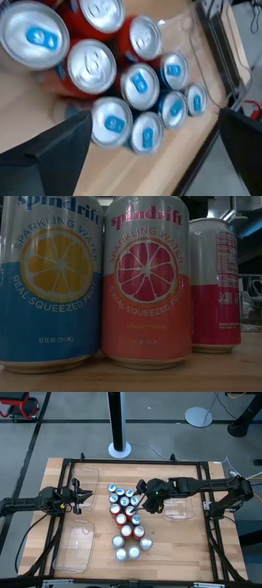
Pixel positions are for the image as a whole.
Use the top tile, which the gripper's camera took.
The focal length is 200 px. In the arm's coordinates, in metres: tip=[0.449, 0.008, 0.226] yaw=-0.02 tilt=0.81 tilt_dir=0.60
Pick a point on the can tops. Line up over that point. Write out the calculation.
Can tops: pixel (136, 84)
Where the gripper would land: (41, 109)
Error right in the picture ~ 0.070 m
Error up in the picture ~ 0.031 m
Picture right, in the arm's axes = (cos(yaw), sin(yaw)) = (cos(-0.02), sin(-0.02)) = (1.000, -0.020)
Picture up, in the arm's axes = (-sin(yaw), cos(yaw)) = (0.020, 1.000)
Move = error right * picture right + error up * picture up = 0.070 * (1.000, -0.020) + 0.031 * (0.020, 1.000) = (0.071, 0.030) m
Target = tip + move = (0.449, 0.008) + (0.071, 0.030) = (0.520, 0.038) m
Length of the move = sqrt(0.071**2 + 0.030**2) = 0.077 m
Lined up before the move (within 0.02 m)? 0.077 >= 0.02, so no
